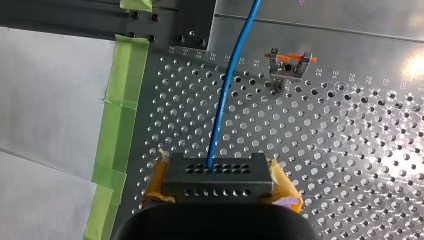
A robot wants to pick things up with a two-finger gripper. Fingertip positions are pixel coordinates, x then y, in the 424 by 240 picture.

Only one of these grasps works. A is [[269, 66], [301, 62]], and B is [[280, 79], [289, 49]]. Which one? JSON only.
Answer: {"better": "B", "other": "finger_hits_object"}

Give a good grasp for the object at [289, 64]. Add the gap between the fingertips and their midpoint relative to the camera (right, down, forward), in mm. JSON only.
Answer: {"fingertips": [[284, 82], [290, 45]], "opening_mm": 32, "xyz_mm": [65, -56, 263]}

